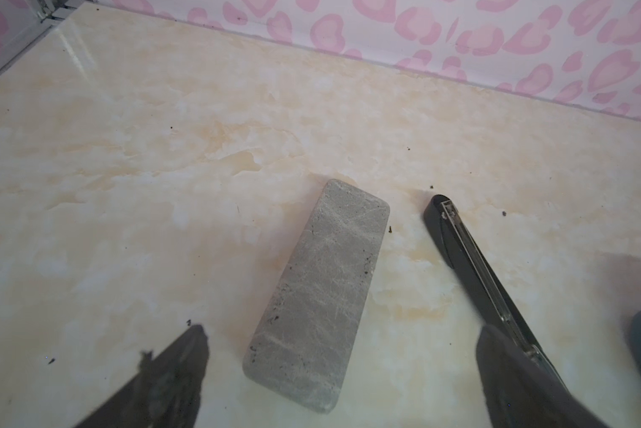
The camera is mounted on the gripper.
(1) Fingertips to the grey speckled block at x=300, y=347: how far (centimeters)?
Solution: 11.1 centimetres.
